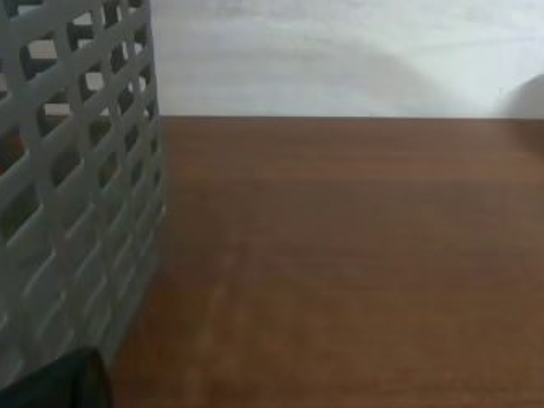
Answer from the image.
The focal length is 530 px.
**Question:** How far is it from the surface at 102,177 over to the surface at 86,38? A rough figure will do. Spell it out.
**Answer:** seven centimetres

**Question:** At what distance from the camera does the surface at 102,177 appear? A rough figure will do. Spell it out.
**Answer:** thirty centimetres

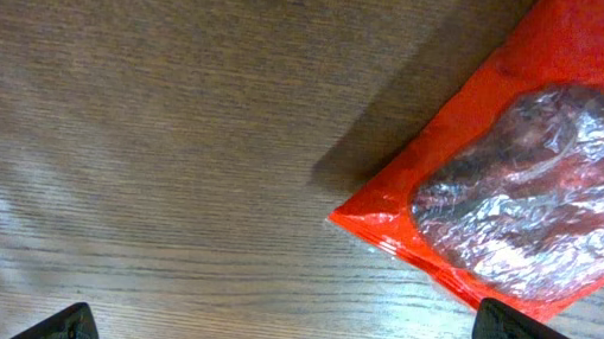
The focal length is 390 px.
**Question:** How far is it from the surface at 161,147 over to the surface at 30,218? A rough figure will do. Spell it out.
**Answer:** seven centimetres

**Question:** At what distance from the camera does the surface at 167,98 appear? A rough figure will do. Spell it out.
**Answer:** fifteen centimetres

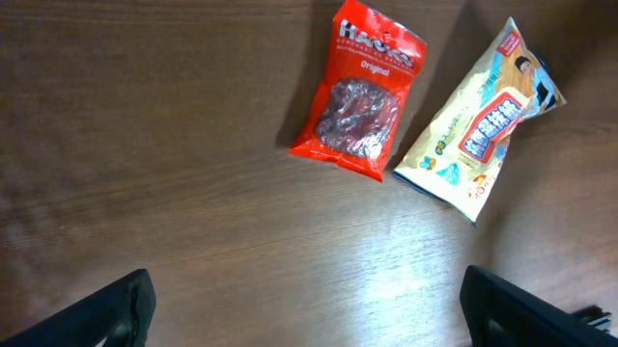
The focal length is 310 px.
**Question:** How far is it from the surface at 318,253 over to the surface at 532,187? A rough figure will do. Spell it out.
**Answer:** thirty-four centimetres

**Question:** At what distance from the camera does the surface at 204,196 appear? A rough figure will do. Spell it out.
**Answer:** thirty-two centimetres

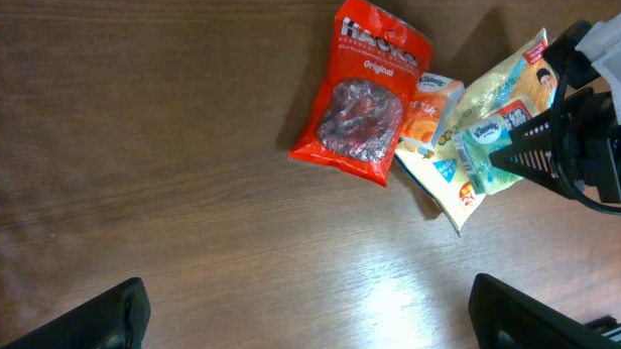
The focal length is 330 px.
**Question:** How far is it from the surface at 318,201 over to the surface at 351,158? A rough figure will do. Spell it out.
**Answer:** six centimetres

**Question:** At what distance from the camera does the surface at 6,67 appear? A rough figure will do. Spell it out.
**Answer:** twenty-six centimetres

